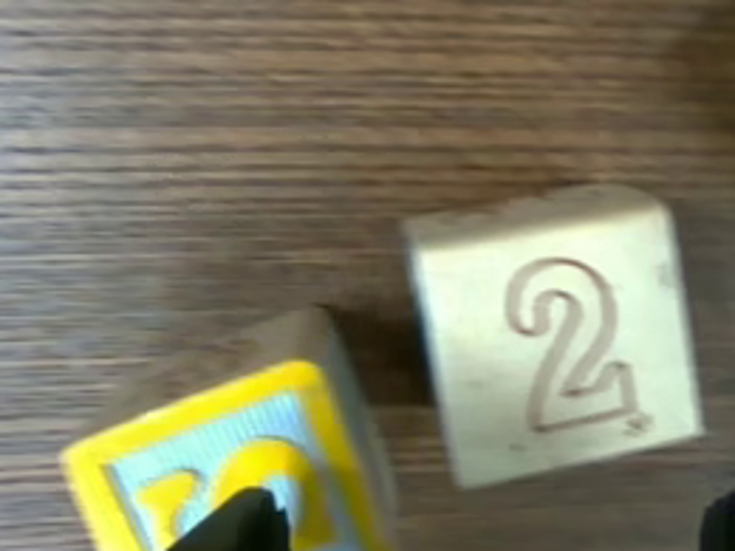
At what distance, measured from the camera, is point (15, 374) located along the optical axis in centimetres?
13.7

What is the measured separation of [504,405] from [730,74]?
0.207 ft

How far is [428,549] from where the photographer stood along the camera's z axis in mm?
142

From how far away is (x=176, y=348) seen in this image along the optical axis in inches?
5.38

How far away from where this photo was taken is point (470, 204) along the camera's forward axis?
0.133 m

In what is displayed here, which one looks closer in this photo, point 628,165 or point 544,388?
point 544,388

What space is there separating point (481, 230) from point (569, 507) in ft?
0.181

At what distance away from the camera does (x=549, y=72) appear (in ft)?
0.425

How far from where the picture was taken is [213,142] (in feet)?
0.432

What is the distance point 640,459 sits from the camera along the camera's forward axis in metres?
0.140

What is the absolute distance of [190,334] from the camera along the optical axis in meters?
0.136

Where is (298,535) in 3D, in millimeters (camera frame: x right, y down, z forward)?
(-7, 29, 109)

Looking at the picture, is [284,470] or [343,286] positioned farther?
[343,286]

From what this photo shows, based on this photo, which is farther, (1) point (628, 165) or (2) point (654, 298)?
(1) point (628, 165)

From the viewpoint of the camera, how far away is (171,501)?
10.8 centimetres

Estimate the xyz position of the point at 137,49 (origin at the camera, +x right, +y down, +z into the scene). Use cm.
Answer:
(-3.1, -3.1, 13.0)

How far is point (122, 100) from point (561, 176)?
62 millimetres

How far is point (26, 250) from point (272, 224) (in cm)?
3.3

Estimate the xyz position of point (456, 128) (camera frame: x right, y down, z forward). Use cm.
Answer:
(1.3, -2.1, 13.1)

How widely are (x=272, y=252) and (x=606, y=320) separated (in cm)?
5.1

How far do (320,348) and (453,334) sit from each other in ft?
0.063
